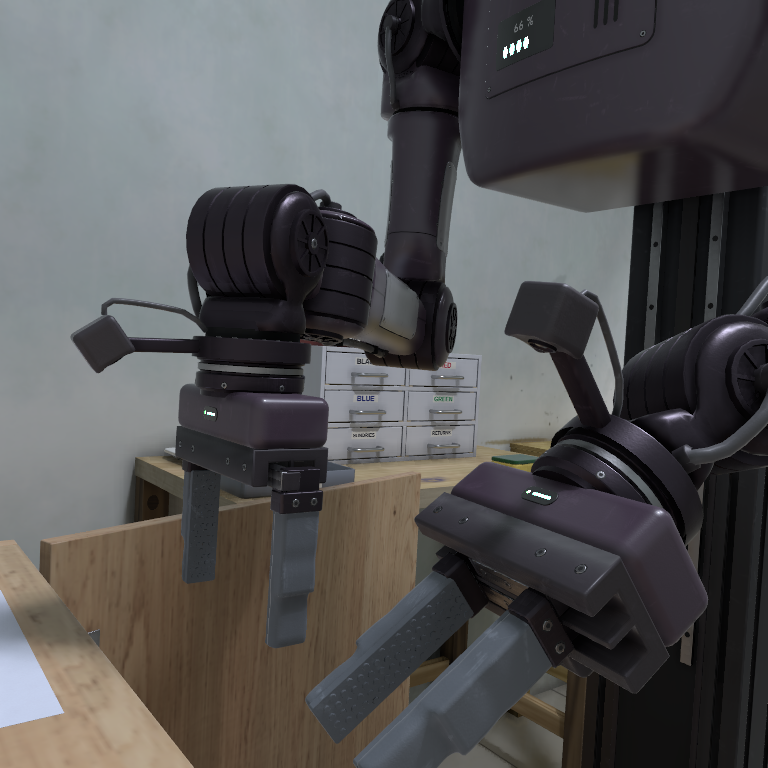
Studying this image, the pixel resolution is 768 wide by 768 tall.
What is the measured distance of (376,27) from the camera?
164.7 centimetres

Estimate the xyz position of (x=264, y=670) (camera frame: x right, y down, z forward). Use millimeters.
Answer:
(-141, 338, 855)

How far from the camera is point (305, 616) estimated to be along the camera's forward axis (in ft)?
1.281

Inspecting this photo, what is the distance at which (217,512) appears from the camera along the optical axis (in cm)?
48.8

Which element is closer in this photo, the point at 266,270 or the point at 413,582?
the point at 266,270

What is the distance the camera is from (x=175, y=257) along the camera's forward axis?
140.5 centimetres

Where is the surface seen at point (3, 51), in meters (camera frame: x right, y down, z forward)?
(-0.634, -0.554, 1.209)

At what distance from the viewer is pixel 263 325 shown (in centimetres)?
40.6

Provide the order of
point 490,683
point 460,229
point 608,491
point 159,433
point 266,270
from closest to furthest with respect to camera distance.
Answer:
point 490,683 < point 608,491 < point 266,270 < point 159,433 < point 460,229

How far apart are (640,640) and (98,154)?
1.319 meters

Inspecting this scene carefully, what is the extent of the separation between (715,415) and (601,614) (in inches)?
3.96

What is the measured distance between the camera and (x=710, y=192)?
0.623 meters

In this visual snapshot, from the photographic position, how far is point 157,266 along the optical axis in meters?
1.385

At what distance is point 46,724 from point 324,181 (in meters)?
1.398

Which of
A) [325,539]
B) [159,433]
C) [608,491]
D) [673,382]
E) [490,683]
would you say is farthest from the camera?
[159,433]

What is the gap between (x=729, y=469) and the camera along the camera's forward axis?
1.033 feet

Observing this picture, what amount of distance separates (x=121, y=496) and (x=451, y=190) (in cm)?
93.1

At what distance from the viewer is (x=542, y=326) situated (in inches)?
10.50

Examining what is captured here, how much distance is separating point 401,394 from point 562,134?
981mm

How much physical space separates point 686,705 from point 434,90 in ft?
2.074

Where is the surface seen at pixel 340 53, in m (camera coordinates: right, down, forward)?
(-0.096, -0.727, 1.596)

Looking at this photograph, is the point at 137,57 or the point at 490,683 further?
the point at 137,57
